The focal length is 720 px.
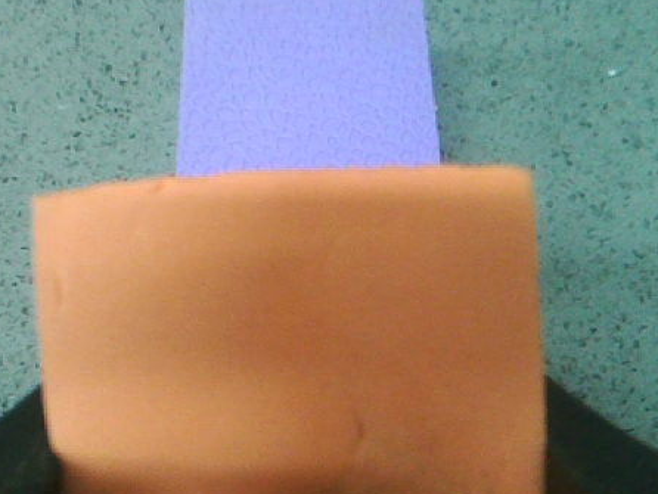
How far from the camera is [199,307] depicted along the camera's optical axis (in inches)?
3.18

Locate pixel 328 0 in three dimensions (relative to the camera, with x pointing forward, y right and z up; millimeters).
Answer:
(181, 0, 62)

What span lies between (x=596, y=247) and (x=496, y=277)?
148 millimetres

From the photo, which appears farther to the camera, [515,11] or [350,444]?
[515,11]

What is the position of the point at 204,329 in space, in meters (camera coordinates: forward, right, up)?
(0.081, -0.014, -0.009)

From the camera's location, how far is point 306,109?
16.8cm

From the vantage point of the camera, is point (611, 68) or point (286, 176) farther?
point (611, 68)

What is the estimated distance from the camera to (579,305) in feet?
0.695

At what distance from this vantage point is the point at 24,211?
0.225 metres

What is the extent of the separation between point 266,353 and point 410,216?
0.022 metres

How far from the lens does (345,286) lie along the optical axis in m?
0.082

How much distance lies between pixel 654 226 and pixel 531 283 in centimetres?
15.6

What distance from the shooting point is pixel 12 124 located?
237 millimetres

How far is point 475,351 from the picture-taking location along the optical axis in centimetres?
8.3

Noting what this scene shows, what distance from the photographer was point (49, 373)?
8.1 centimetres

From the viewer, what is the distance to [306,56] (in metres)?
0.174

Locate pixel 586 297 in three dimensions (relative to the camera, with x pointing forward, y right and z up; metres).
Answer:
(0.213, 0.073, -0.014)

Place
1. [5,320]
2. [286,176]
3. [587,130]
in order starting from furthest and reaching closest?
[587,130] → [5,320] → [286,176]

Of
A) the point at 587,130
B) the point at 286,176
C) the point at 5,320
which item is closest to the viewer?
the point at 286,176

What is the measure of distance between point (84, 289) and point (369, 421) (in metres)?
0.035

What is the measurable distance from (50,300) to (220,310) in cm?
1.9

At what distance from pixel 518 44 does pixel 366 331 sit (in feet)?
0.625

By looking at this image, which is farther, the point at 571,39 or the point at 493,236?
the point at 571,39
